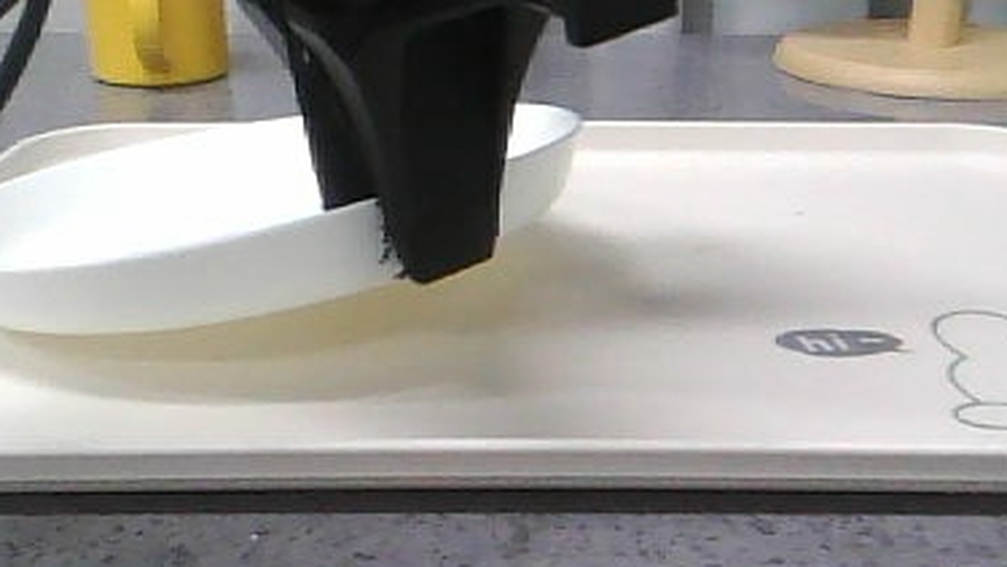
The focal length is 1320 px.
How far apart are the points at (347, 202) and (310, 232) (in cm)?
1.1
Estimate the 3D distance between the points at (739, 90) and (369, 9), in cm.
58.0
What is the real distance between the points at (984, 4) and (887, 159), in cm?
32.8
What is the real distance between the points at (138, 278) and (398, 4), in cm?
8.6
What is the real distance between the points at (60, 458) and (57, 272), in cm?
5.1
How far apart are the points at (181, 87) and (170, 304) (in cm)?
37.2
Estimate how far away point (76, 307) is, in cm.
29.8
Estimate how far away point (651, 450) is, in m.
0.260
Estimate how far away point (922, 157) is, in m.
0.499
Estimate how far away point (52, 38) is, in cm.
77.7
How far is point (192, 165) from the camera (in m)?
0.448
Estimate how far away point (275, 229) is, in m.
0.288
